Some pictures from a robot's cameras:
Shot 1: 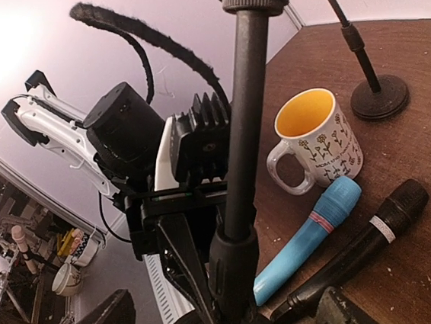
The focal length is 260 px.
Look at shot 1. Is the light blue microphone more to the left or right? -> Right.
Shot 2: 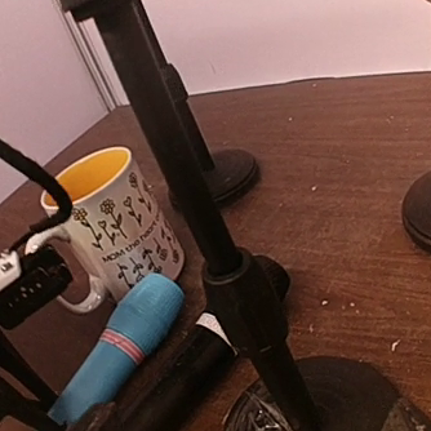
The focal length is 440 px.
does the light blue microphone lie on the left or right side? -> Left.
